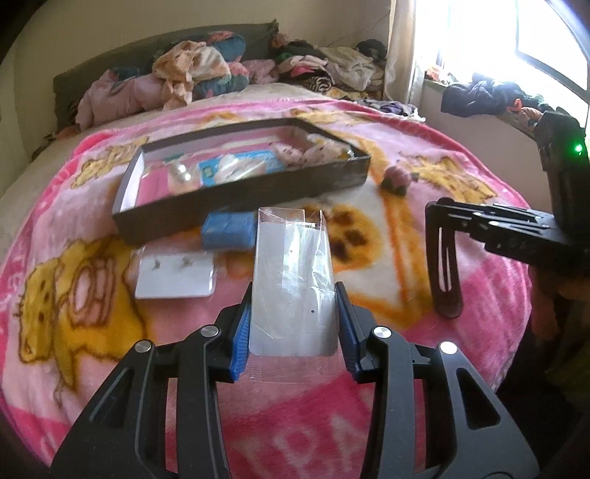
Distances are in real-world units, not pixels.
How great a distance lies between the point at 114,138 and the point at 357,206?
2.218 ft

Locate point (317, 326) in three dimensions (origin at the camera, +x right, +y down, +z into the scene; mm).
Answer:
(10, 40, 92)

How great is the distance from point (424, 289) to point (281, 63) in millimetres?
1864

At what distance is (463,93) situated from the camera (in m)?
1.053

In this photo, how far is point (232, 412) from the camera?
0.100 m

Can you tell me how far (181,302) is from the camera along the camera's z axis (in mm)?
148

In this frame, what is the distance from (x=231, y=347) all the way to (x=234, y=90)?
1.311 m

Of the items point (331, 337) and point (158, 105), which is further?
point (158, 105)

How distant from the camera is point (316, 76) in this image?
4.525 ft

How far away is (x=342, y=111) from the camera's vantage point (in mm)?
632

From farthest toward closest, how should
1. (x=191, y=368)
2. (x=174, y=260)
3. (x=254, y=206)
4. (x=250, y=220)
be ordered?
1. (x=254, y=206)
2. (x=250, y=220)
3. (x=174, y=260)
4. (x=191, y=368)

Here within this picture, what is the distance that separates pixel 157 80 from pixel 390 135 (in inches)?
45.33

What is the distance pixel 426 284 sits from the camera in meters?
0.176

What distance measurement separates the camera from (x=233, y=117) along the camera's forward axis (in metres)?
0.528

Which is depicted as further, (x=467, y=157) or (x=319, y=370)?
(x=467, y=157)

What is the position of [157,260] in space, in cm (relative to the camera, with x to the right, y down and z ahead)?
(-10.8, 2.1, 15.6)

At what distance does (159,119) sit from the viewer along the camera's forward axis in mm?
538
